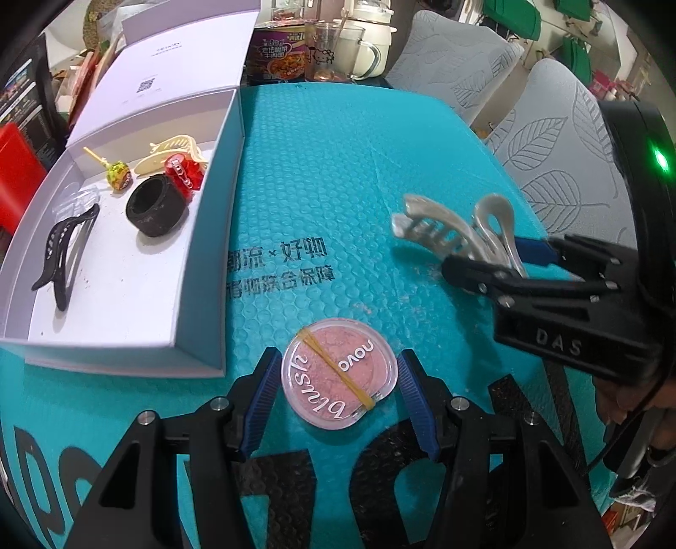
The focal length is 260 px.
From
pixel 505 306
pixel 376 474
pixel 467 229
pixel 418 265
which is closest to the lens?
pixel 505 306

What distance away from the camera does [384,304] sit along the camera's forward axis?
154 millimetres

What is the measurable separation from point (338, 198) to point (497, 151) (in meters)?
0.324

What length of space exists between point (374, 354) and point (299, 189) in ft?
0.443

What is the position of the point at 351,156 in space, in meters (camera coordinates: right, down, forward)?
(0.013, -0.116, 0.212)

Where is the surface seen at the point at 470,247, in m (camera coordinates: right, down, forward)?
(0.080, -0.023, 0.139)

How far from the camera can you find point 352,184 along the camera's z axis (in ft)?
0.642

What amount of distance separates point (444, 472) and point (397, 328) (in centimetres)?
9.3

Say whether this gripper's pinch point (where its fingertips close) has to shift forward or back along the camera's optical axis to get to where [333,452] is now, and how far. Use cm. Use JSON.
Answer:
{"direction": "back", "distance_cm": 1.8}

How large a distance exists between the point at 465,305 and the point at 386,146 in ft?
0.548

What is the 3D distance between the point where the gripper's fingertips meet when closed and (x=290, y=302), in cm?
4.0

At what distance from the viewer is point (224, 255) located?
0.149m

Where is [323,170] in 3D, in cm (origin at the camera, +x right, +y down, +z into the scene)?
(-1.1, -9.5, 20.0)

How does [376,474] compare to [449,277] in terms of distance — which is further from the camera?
[449,277]

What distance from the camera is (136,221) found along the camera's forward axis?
132mm

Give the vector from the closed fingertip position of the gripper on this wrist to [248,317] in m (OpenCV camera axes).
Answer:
(-0.050, -0.017, 0.010)

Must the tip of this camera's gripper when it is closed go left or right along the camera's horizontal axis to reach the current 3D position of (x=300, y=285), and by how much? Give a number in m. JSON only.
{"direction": "left", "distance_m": 0.021}

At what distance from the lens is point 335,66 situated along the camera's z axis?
0.272 metres

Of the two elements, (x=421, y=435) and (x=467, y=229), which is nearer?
(x=421, y=435)

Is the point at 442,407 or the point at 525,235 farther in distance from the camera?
the point at 525,235

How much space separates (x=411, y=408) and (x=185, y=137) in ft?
0.823

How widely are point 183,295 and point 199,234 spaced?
0.111 feet

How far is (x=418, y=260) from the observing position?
0.171 meters

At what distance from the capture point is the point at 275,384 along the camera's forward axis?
0.104m

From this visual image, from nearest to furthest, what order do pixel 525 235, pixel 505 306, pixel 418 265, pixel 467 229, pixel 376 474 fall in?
pixel 505 306 → pixel 376 474 → pixel 467 229 → pixel 418 265 → pixel 525 235

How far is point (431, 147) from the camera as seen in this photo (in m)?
0.232

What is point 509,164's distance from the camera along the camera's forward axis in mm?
304
